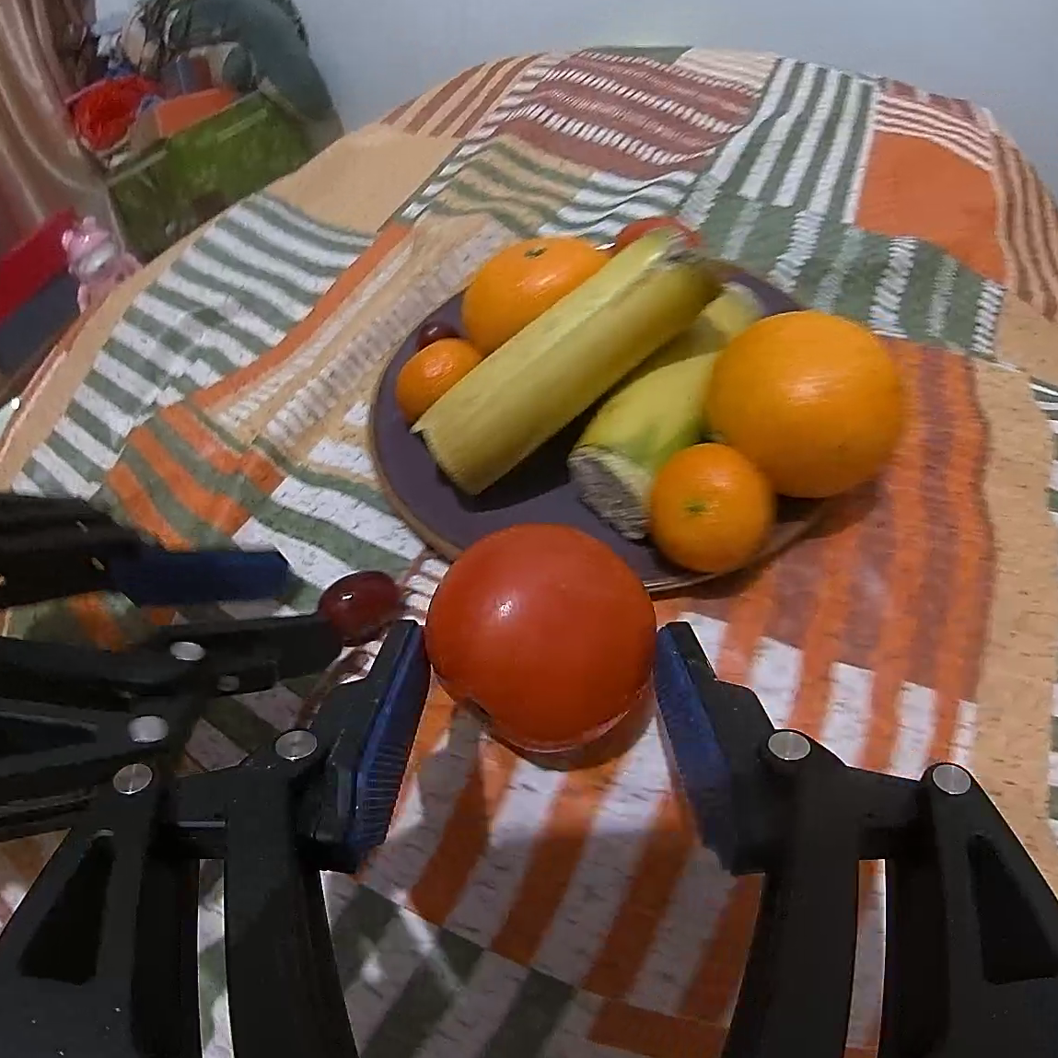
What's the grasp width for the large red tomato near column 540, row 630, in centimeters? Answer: About 5 centimeters
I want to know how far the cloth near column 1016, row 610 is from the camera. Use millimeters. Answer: About 135 millimeters
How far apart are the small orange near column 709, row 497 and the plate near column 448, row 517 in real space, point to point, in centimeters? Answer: About 9 centimeters
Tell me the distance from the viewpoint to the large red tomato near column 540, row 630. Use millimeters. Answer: About 105 millimeters
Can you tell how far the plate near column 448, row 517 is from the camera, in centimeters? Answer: About 19 centimeters
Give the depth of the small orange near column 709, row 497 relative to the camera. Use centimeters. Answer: About 14 centimeters
